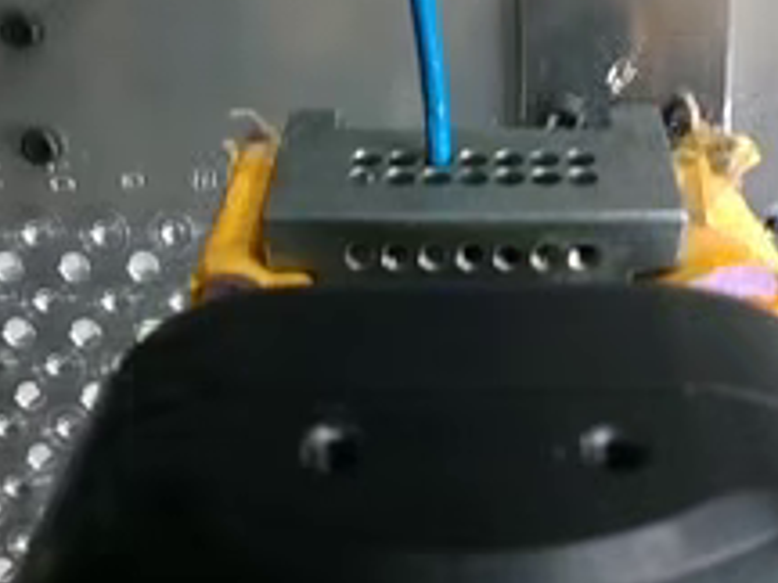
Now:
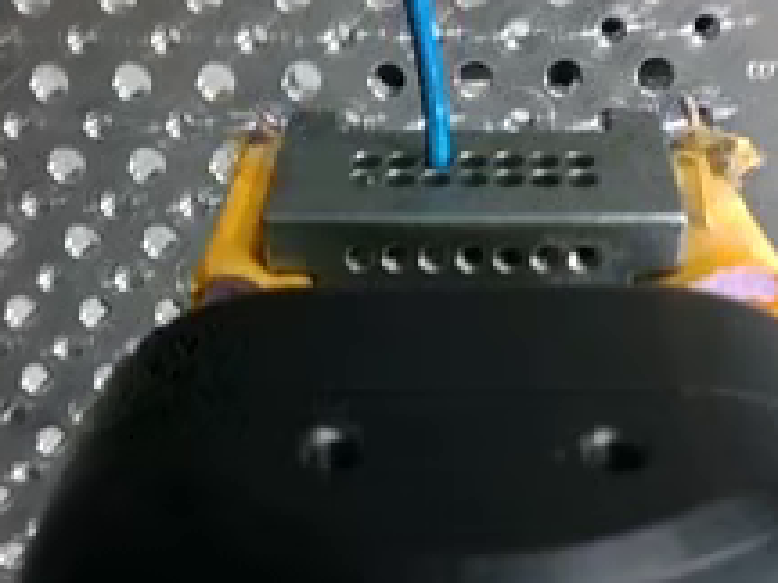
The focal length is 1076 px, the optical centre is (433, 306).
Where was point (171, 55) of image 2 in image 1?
hidden
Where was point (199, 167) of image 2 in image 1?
hidden
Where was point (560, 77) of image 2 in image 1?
hidden
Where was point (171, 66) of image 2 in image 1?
hidden
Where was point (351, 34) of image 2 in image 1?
hidden
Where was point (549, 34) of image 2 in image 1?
hidden
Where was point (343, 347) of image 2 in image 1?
on the gripper
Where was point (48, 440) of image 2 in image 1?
out of view
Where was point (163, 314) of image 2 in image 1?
hidden
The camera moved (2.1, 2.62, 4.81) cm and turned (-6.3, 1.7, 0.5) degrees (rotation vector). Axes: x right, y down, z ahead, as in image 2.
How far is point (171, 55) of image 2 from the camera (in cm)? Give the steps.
In image 1: hidden, so can't triangulate
Estimated depth: about 25.1 cm
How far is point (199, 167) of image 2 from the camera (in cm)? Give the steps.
In image 1: hidden, so can't triangulate
Estimated depth: about 26.3 cm
